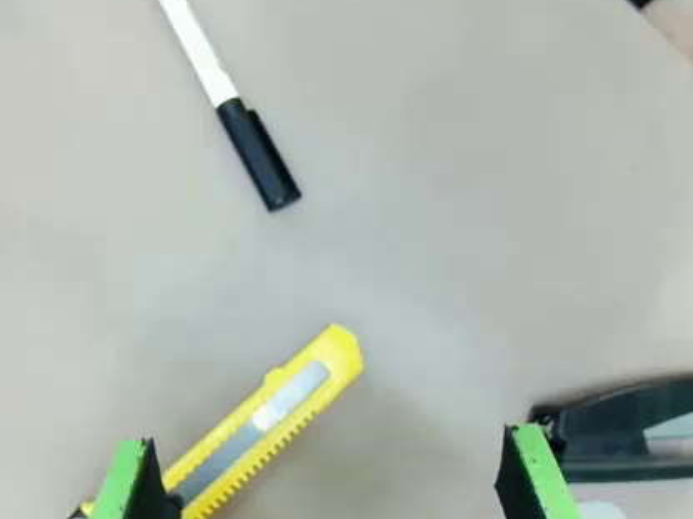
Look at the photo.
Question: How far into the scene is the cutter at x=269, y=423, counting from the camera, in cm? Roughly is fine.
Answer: 24 centimeters

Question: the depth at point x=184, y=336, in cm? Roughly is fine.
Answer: 24 centimeters

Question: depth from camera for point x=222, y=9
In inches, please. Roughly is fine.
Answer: 10 inches

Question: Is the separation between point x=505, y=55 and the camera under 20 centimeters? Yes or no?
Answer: no

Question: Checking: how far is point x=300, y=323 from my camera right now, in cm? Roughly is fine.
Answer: 25 centimeters

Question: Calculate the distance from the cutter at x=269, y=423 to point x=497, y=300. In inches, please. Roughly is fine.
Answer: 4 inches

